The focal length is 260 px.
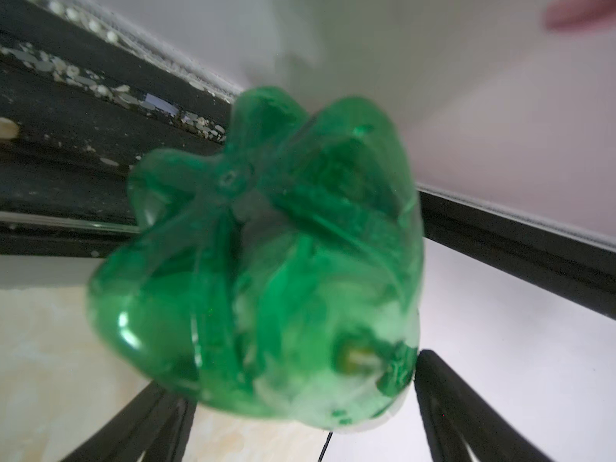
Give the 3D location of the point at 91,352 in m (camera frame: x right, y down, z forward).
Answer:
(-0.066, 0.034, 0.079)

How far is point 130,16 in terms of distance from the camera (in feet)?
0.287

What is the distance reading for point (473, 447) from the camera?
2.61 inches

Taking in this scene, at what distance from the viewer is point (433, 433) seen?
3.34 inches

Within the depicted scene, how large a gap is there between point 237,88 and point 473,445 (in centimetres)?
14.8

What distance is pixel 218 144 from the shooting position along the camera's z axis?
0.413ft

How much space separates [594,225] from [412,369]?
13.4cm

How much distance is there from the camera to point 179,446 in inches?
3.33

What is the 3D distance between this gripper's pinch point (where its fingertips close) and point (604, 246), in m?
0.169

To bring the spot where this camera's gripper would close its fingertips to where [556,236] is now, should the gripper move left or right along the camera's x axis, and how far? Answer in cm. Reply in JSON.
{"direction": "right", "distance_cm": 14.3}

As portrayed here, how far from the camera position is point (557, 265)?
15.1 cm

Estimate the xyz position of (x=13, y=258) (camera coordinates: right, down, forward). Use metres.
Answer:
(-0.077, 0.007, 0.067)

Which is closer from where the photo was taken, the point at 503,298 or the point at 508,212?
the point at 508,212

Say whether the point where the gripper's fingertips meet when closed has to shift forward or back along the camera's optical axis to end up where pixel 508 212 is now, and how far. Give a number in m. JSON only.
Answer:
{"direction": "forward", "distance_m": 0.069}

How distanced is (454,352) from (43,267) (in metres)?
0.248

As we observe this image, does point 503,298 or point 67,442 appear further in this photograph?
point 503,298

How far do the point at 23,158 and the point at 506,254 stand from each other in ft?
0.744

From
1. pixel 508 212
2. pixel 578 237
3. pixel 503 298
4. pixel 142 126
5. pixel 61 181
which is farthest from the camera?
pixel 503 298

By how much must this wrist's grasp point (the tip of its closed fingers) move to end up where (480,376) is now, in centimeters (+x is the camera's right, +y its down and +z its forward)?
(13.1, 5.4, 10.3)

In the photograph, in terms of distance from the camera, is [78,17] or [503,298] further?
[503,298]

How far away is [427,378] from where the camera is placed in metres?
0.087

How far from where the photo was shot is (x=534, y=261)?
0.157 m

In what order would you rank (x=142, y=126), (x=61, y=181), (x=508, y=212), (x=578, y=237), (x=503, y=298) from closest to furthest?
(x=61, y=181) < (x=142, y=126) < (x=578, y=237) < (x=508, y=212) < (x=503, y=298)

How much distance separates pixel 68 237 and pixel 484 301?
24.4 centimetres

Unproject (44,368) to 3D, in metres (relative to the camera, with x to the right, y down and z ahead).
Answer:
(-0.074, 0.036, 0.073)

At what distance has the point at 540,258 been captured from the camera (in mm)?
156
